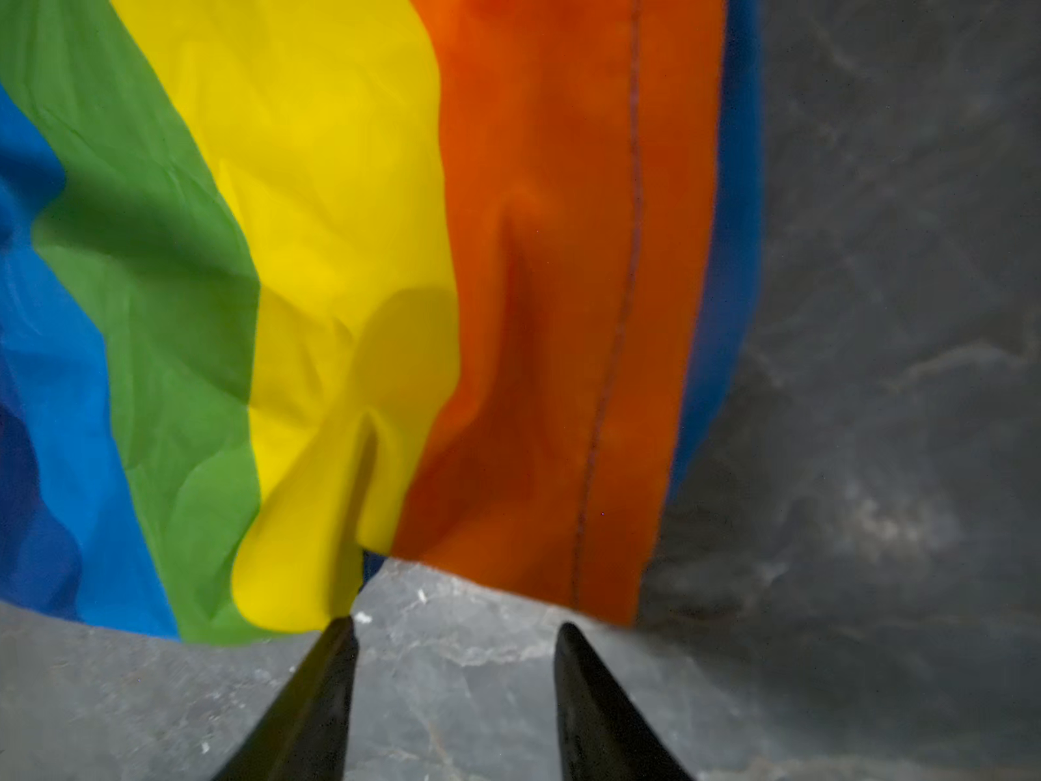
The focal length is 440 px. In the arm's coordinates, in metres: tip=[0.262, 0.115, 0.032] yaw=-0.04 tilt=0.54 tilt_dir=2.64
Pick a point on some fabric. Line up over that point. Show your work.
Fabric: pixel (300, 283)
Where the gripper would land: (481, 598)
Offset right in the picture ≈ -0.050 m
Offset up in the picture ≈ 0.069 m
Picture right, in the arm's axes = (cos(yaw), sin(yaw)) = (cos(-0.04), sin(-0.04)) = (0.999, -0.040)
Picture up, in the arm's axes = (-sin(yaw), cos(yaw)) = (0.040, 0.999)
Move = offset right × picture right + offset up × picture up = -0.050 × (0.999, -0.040) + 0.069 × (0.040, 0.999) = (-0.047, 0.071) m
Target = tip + move = (0.262, 0.115) + (-0.047, 0.071) = (0.215, 0.186) m
Distance to move = √((-0.047)² + 0.071²) = 0.085 m
Lined up before the move (within 0.02 m)? 0.085 ≥ 0.02, so no
